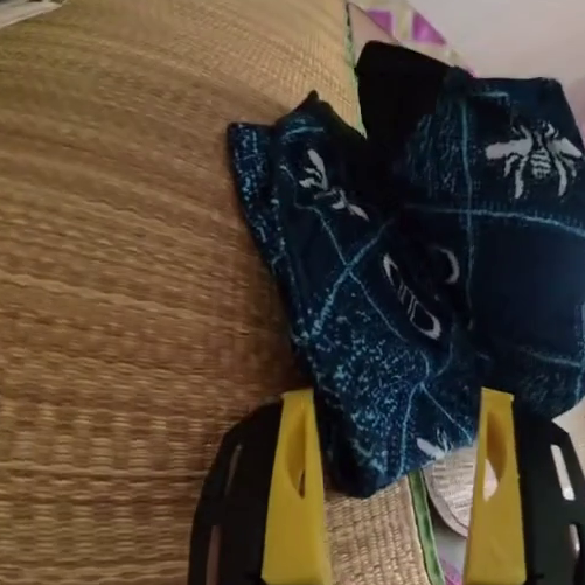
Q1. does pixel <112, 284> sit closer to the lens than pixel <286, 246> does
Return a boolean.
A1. True

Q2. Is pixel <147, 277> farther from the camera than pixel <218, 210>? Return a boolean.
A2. False

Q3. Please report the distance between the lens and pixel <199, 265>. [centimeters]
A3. Around 20.6 cm.

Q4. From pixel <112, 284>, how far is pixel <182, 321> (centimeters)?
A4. Around 4.4 cm.

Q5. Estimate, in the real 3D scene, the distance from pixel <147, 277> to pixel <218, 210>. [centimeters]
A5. Around 7.5 cm.

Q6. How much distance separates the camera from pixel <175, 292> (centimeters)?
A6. Around 18.9 cm.

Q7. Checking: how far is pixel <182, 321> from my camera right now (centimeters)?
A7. Around 18.3 cm.

